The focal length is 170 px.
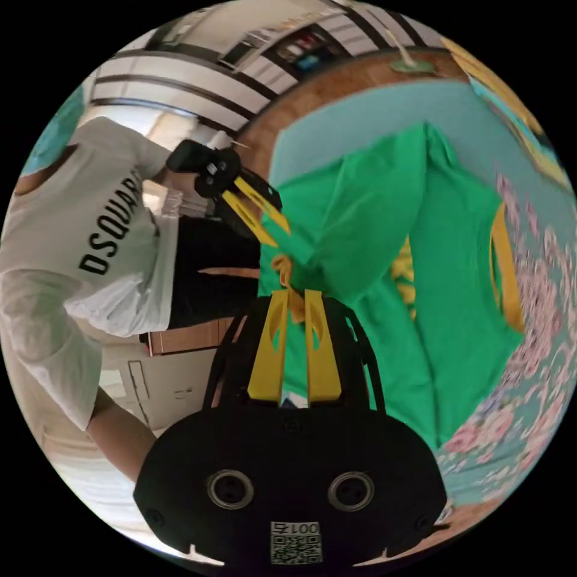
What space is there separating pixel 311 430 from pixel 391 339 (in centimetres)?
25.6

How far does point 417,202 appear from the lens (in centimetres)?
20.0

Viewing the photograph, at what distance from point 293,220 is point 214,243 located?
287mm

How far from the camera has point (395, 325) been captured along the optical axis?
0.775 feet

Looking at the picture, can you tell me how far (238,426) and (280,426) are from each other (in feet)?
0.045

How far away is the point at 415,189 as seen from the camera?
0.197 metres

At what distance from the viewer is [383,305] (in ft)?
0.810

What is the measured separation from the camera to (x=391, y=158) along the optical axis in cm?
22.1

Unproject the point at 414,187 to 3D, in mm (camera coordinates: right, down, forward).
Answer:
(201, -173, 198)

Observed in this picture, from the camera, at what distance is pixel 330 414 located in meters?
0.047

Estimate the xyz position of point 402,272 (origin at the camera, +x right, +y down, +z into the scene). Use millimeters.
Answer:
(177, -34, 231)

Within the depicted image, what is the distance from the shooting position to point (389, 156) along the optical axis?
222mm

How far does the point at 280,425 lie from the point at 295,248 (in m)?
0.333

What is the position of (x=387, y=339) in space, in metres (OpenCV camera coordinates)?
(0.159, 0.074, 0.246)

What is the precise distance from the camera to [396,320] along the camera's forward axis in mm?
235

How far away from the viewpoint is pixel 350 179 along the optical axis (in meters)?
0.271
